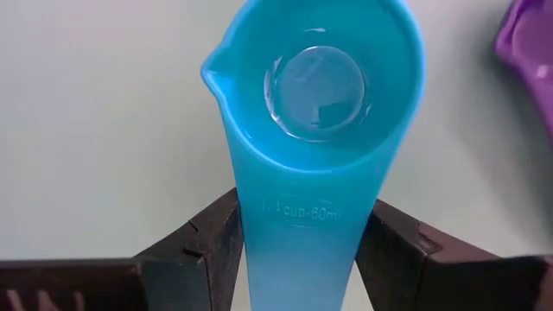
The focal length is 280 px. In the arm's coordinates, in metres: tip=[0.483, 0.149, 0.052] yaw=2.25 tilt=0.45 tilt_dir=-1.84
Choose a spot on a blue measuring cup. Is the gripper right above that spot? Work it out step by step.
Blue measuring cup: pixel (315, 103)
Going straight down, the gripper lands at: (303, 204)
Gap right in the image ≈ 0.006 m
Gap up in the image ≈ 0.038 m
Image right, in the arm's axes = (cos(yaw), sin(yaw)) = (cos(2.25), sin(2.25)) = (-0.628, 0.778)
Image up, in the arm's axes = (-sin(yaw), cos(yaw)) = (-0.778, -0.628)
Move = gap right * image right + gap up * image up = 0.006 * (-0.628, 0.778) + 0.038 * (-0.778, -0.628) = (-0.033, -0.019) m
New position = tip + move = (0.483, 0.149) + (-0.033, -0.019) = (0.450, 0.130) m
Distance to move = sqrt((-0.033)^2 + (-0.019)^2) = 0.038 m
Lined up (within 0.02 m)? 0.038 >= 0.02, so no
